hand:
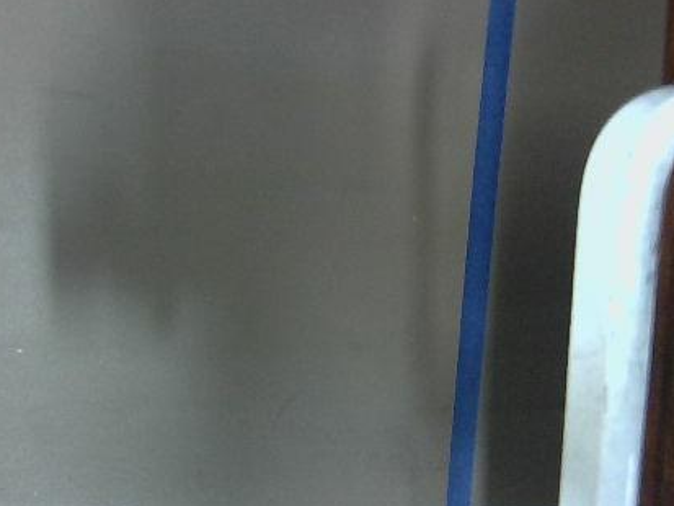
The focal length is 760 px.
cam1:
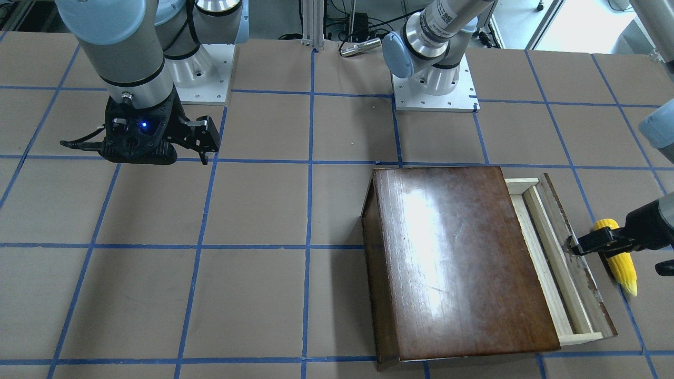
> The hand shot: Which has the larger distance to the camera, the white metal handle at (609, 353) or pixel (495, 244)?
I'd go with pixel (495, 244).
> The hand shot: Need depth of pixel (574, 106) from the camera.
It's 28.6 cm away.
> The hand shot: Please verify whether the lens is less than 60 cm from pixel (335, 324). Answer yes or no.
Yes
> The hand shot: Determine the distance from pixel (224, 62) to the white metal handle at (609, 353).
approx 16.8 cm
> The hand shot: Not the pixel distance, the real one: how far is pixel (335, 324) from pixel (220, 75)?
About 9.5 cm, straight-line.
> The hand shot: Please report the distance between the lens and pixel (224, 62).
I'd estimate 25.1 cm.
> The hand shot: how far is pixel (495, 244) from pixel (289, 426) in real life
Looks like 10.2 cm.
